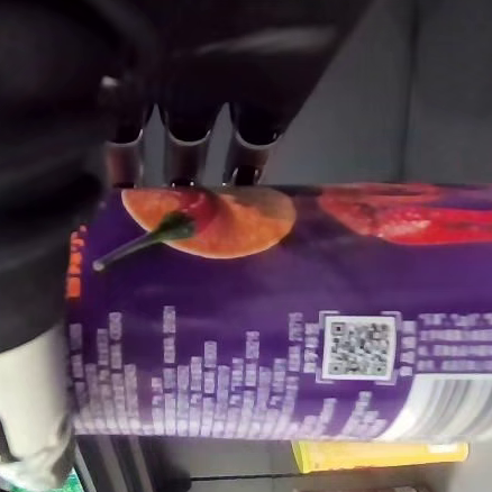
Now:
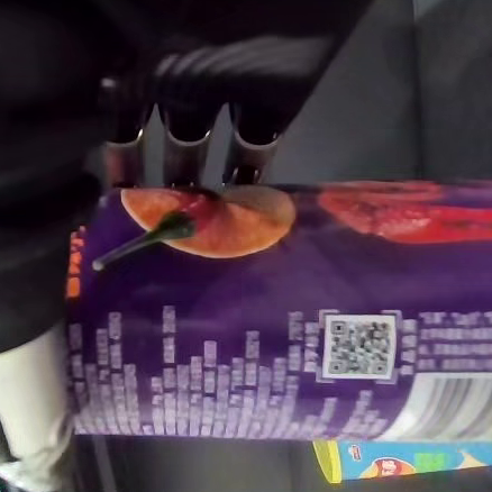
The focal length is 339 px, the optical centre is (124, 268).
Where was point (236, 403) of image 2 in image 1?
moved
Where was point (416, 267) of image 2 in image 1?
moved
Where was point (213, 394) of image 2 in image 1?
moved
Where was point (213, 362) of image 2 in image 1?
moved
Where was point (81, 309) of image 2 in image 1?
moved
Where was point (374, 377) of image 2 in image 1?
moved
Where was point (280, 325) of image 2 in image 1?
moved
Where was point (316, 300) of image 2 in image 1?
moved
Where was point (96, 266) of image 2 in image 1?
moved
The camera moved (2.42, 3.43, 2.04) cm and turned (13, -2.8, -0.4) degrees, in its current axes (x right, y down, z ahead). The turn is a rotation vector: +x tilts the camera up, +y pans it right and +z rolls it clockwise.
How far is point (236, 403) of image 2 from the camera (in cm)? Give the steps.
Same point in image 1: it moved, so can't triangulate
Depth by eye ≈ 8.3 cm
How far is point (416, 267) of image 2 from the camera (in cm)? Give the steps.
Same point in image 1: it moved, so can't triangulate
Depth by eye ≈ 7.7 cm
